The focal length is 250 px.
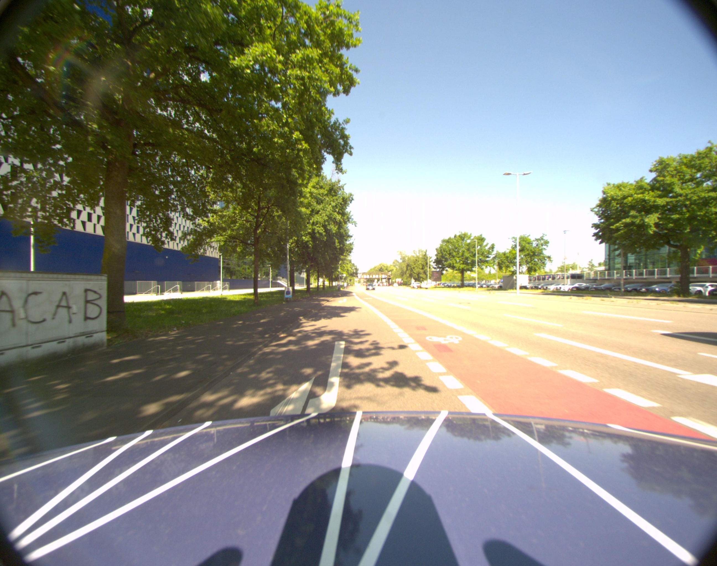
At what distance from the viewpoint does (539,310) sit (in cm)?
1291

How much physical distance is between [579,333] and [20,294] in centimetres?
1241

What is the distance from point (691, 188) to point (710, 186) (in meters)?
5.62

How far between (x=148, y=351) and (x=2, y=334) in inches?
87.5

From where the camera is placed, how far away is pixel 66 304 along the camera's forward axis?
4666 mm

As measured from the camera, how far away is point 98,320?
5241mm

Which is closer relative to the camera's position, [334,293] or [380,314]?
[380,314]

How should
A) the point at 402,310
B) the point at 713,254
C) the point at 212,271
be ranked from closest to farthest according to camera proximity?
the point at 402,310, the point at 713,254, the point at 212,271

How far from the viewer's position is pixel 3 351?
3808 millimetres

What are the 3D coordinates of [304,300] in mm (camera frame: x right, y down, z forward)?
(-5066, 1385, 23268)

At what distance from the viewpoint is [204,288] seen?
33.9m

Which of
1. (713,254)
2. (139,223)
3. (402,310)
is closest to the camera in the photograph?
(139,223)

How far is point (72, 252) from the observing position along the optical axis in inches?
710

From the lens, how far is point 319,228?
2243 cm

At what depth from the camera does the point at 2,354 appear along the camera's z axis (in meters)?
3.81

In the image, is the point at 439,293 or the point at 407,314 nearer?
the point at 407,314

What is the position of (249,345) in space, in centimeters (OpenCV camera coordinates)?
(-293, 156, 667)

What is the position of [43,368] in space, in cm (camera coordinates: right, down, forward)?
(-540, 140, 430)

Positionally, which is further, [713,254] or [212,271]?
[212,271]

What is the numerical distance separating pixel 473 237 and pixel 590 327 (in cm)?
5544

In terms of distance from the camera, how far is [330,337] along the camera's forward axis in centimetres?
781

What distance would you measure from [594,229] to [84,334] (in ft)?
105

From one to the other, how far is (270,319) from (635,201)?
2720cm
